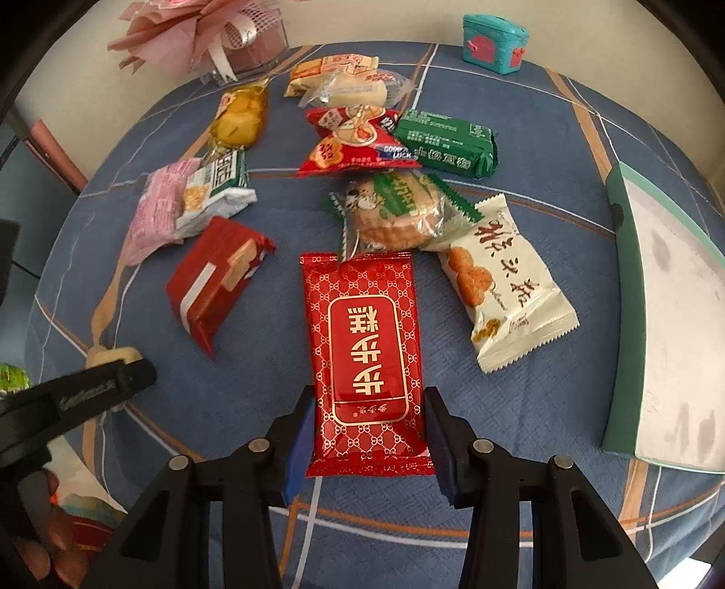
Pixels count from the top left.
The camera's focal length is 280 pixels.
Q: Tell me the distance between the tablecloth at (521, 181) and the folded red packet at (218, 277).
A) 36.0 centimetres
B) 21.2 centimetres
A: B)
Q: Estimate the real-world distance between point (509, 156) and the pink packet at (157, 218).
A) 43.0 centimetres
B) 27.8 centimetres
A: B)
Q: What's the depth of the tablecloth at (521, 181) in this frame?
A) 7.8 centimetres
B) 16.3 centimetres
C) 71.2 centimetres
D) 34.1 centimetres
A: B)
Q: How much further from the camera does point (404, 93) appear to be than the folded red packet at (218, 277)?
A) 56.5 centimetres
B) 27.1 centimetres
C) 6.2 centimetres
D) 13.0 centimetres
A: C)
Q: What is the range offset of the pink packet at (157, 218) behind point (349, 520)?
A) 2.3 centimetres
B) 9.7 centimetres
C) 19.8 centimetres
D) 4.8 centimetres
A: D)
